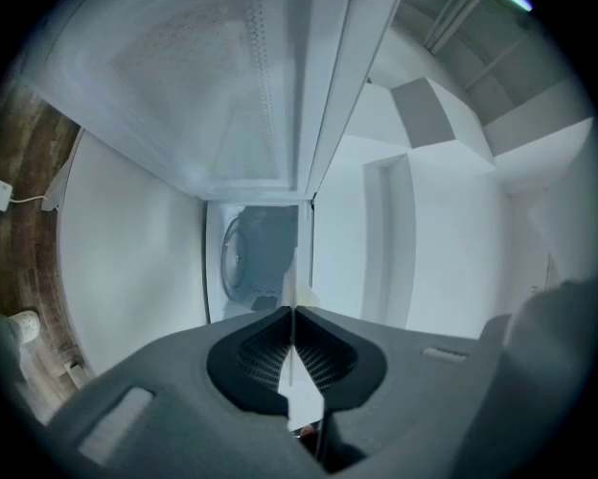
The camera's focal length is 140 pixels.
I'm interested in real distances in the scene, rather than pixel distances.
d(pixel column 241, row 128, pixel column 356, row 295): 0.749 metres
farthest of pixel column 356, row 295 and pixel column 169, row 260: Pixel column 356, row 295
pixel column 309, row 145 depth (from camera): 0.129 metres
